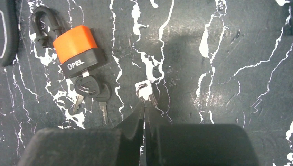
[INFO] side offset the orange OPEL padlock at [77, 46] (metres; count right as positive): -0.059
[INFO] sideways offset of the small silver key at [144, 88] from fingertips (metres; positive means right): +0.006
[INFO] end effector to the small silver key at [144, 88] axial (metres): 0.019
